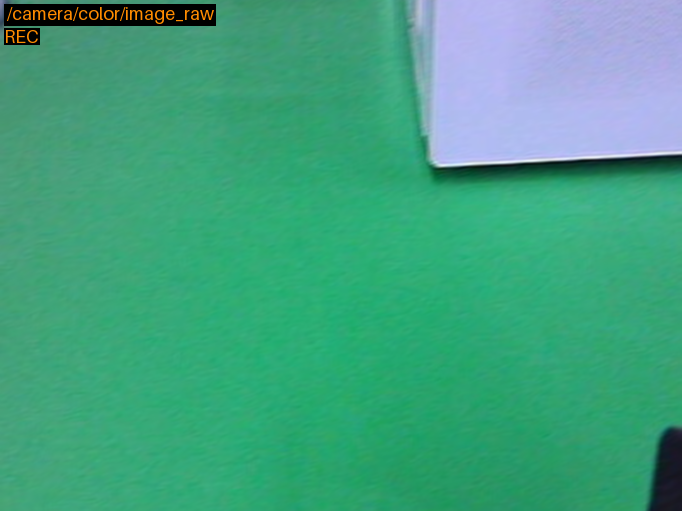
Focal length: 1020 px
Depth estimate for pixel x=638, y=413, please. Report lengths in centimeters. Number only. 34.4
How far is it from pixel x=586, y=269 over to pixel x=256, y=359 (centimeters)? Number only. 13.1
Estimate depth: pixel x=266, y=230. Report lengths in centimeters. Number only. 42.4
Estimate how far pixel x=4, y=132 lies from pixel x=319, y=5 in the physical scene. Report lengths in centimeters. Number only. 18.0
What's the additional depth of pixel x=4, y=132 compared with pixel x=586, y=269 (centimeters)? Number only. 9.7
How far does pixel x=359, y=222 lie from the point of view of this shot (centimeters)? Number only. 42.4
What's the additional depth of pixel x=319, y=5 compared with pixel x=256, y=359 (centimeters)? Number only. 19.0
